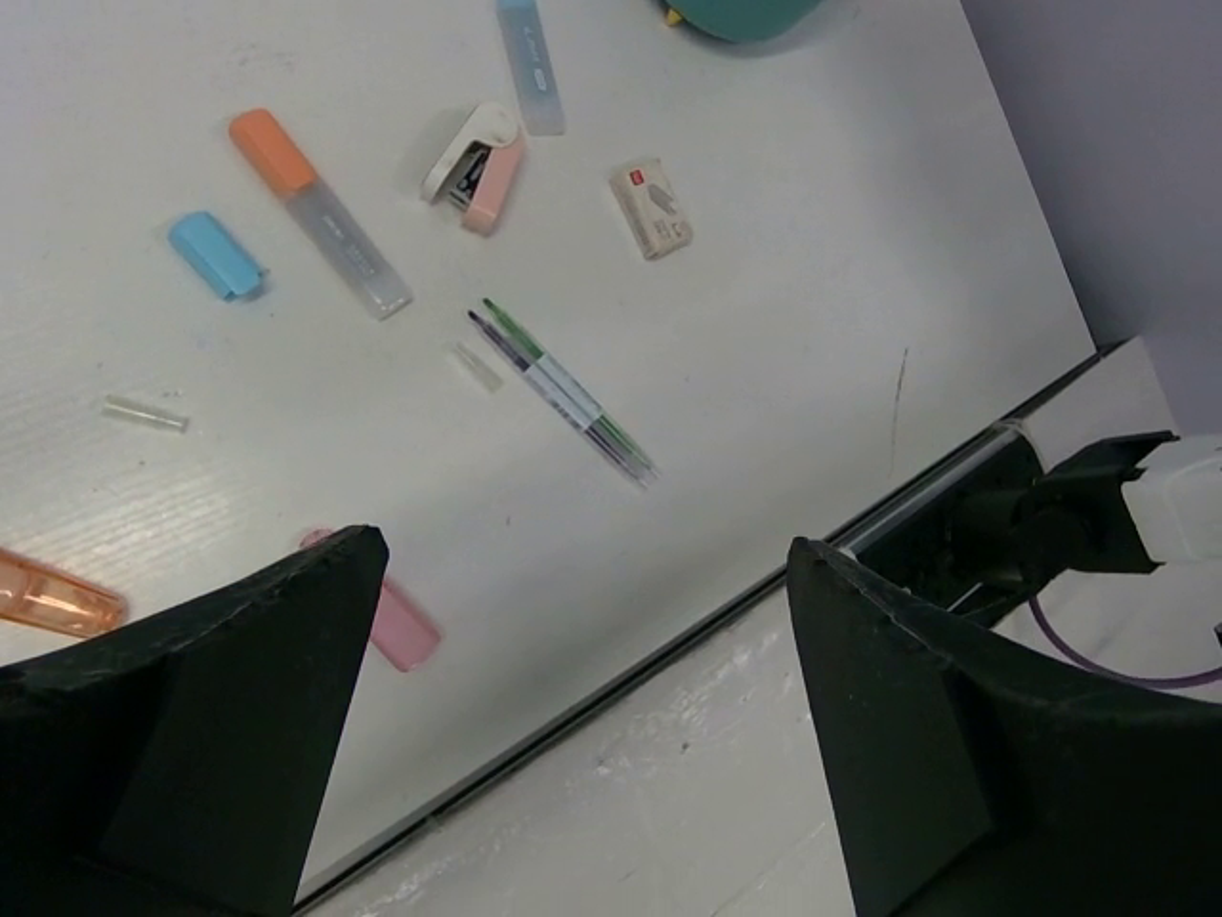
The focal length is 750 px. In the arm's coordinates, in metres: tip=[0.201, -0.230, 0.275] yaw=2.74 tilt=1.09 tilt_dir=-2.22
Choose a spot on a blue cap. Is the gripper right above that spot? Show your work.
Blue cap: pixel (201, 239)
Going straight down, the gripper lands at: (377, 567)
Gap right in the picture ≈ -0.093 m
Gap up in the picture ≈ 0.152 m
Picture right, in the arm's axes = (cos(yaw), sin(yaw)) = (cos(2.74), sin(2.74)) = (-0.920, 0.391)
Picture up, in the arm's axes = (-sin(yaw), cos(yaw)) = (-0.391, -0.920)
Move = gap right * picture right + gap up * picture up = -0.093 * (-0.920, 0.391) + 0.152 * (-0.391, -0.920) = (0.026, -0.176) m
New position = tip + move = (0.201, -0.230) + (0.026, -0.176) = (0.227, -0.406) m
Distance to move = sqrt(0.026^2 + (-0.176)^2) = 0.178 m
Lined up (within 0.02 m)? 0.178 >= 0.02, so no
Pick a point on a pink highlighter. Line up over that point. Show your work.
Pink highlighter: pixel (405, 635)
Going straight down, the gripper lands at: (377, 567)
Gap right in the picture ≈ 0.014 m
Gap up in the picture ≈ -0.034 m
Picture right, in the arm's axes = (cos(yaw), sin(yaw)) = (cos(2.74), sin(2.74)) = (-0.920, 0.391)
Picture up, in the arm's axes = (-sin(yaw), cos(yaw)) = (-0.391, -0.920)
Move = gap right * picture right + gap up * picture up = 0.014 * (-0.920, 0.391) + (-0.034) * (-0.391, -0.920) = (0.000, 0.037) m
New position = tip + move = (0.201, -0.230) + (0.000, 0.037) = (0.201, -0.193) m
Distance to move = sqrt(0.000^2 + 0.037^2) = 0.037 m
Already lined up (within 0.02 m)? 0.037 >= 0.02, so no
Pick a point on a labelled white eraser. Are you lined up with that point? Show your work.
Labelled white eraser: pixel (659, 224)
Going straight down, the gripper lands at: (377, 567)
Gap right in the picture ≈ 0.152 m
Gap up in the picture ≈ 0.210 m
Picture right, in the arm's axes = (cos(yaw), sin(yaw)) = (cos(2.74), sin(2.74)) = (-0.920, 0.391)
Picture up, in the arm's axes = (-sin(yaw), cos(yaw)) = (-0.391, -0.920)
Move = gap right * picture right + gap up * picture up = 0.152 * (-0.920, 0.391) + 0.210 * (-0.391, -0.920) = (-0.222, -0.134) m
New position = tip + move = (0.201, -0.230) + (-0.222, -0.134) = (-0.021, -0.364) m
Distance to move = sqrt((-0.222)^2 + (-0.134)^2) = 0.259 m
Lined up (within 0.02 m)? 0.259 >= 0.02, so no
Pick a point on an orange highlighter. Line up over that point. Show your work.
Orange highlighter: pixel (256, 132)
Going straight down, the gripper lands at: (377, 567)
Gap right in the picture ≈ -0.073 m
Gap up in the picture ≈ 0.211 m
Picture right, in the arm's axes = (cos(yaw), sin(yaw)) = (cos(2.74), sin(2.74)) = (-0.920, 0.391)
Picture up, in the arm's axes = (-sin(yaw), cos(yaw)) = (-0.391, -0.920)
Move = gap right * picture right + gap up * picture up = -0.073 * (-0.920, 0.391) + 0.211 * (-0.391, -0.920) = (-0.015, -0.223) m
New position = tip + move = (0.201, -0.230) + (-0.015, -0.223) = (0.186, -0.453) m
Distance to move = sqrt((-0.015)^2 + (-0.223)^2) = 0.224 m
Already lined up (within 0.02 m)? 0.224 >= 0.02, so no
